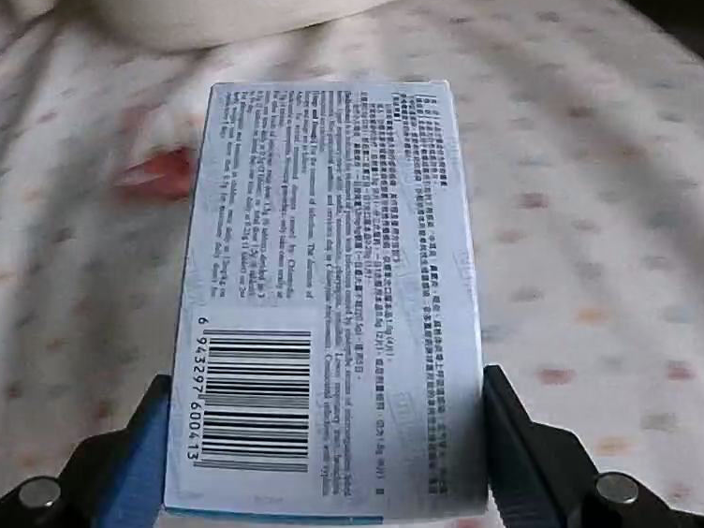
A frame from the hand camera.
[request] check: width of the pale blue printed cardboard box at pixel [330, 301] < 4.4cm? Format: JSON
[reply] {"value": false}
